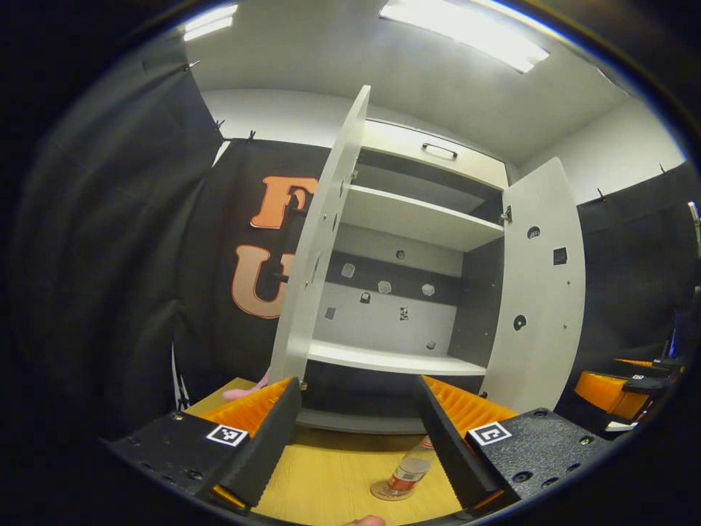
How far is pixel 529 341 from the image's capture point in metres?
0.373

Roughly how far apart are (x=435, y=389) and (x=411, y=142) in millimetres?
722

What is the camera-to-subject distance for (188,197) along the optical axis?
834 mm

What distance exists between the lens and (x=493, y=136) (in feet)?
5.311

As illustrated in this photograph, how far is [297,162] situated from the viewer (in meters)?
1.067

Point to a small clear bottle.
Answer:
(407, 471)

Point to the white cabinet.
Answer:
[397, 362]

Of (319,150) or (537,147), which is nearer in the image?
(319,150)

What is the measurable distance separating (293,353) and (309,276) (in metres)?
0.117

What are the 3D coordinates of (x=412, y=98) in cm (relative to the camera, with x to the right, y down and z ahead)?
(53.3, -167.1, 153.1)

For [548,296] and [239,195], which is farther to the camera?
[239,195]

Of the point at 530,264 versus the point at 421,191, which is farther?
the point at 421,191

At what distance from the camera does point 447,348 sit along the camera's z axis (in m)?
0.770

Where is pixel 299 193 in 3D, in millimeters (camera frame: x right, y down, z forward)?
(-238, -365, 1028)

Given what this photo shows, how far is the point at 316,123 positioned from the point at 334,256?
1.425m

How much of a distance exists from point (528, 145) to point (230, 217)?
2593mm

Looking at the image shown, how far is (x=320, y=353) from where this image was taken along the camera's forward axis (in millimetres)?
500

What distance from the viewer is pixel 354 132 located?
36.5 centimetres

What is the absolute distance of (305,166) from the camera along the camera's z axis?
3.484 ft
